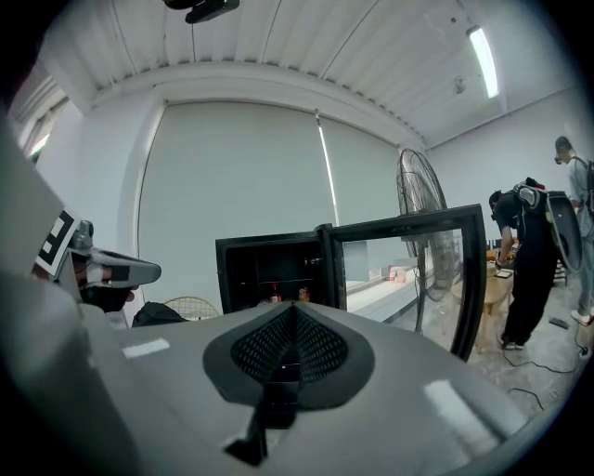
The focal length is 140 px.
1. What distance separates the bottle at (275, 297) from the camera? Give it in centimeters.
66.2 cm.
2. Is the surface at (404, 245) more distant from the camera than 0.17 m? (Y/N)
Y.
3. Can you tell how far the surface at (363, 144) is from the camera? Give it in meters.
1.638 m.
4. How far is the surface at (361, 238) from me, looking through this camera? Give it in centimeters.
33.2 cm.
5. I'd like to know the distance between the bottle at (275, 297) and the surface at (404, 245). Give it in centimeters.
59.6 cm.
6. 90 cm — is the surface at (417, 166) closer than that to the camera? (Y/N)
N.
